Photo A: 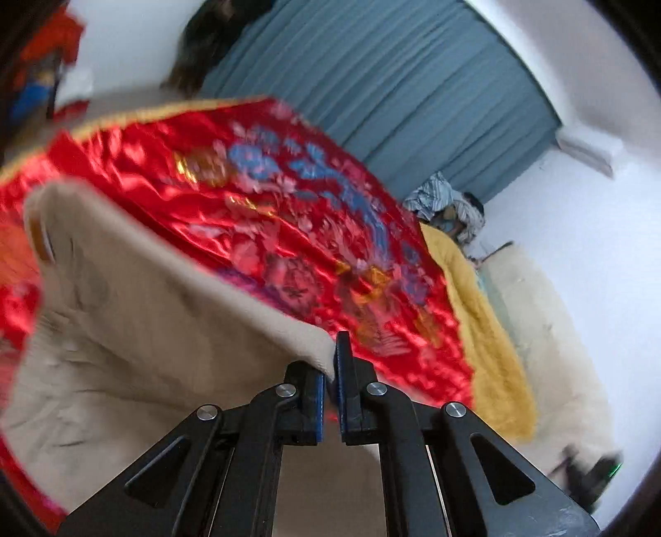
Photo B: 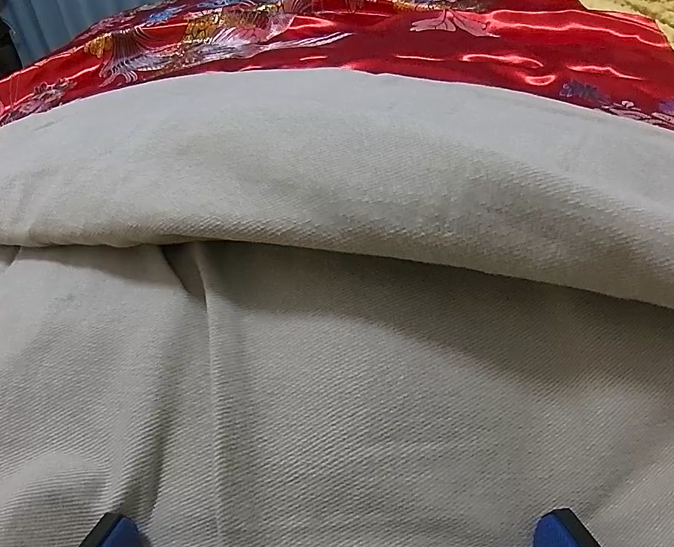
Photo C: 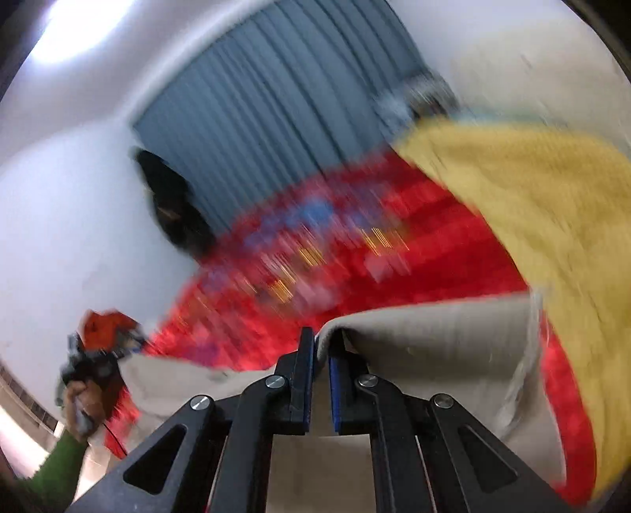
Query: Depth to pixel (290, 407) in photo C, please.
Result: 6.7 centimetres.
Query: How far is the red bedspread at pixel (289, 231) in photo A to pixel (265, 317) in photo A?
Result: 38.3 centimetres.
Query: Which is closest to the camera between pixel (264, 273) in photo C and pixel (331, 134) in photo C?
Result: Pixel (264, 273) in photo C.
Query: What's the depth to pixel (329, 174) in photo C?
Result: 148.1 centimetres.
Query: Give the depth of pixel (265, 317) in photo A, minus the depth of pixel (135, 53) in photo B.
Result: -33.8 centimetres.
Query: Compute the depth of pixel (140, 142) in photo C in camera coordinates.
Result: 198.4 centimetres.
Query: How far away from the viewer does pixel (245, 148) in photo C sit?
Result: 211.9 centimetres.
